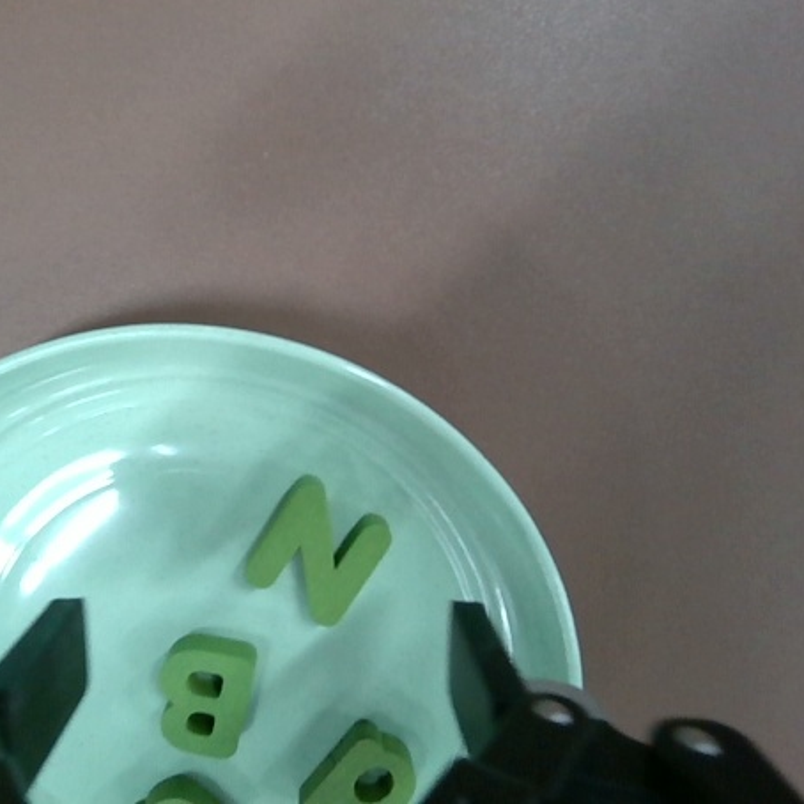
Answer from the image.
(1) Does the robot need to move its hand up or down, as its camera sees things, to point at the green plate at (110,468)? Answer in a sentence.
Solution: The gripper, to aim squarely at the green plate, must move in the image up.
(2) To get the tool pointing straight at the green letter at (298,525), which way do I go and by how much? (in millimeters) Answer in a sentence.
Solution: Depth aside, aligning with the green letter at (298,525) needs a move of 7 mm right and 24 mm up.
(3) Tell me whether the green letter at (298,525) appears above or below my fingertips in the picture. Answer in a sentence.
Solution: In the picture, the green letter at (298,525) is above the fingertips.
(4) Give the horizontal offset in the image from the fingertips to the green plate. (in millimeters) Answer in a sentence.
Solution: Centering the tool tip on the green plate calls for a sideways translation of 43 mm left.
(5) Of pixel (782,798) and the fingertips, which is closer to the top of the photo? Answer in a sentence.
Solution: The fingertips are nearer the top of the photo than pixel (782,798).
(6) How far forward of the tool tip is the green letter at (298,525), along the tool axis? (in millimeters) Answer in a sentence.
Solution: In the gripper's forward direction, the gap from the tips to the green letter at (298,525) measures 20 mm.
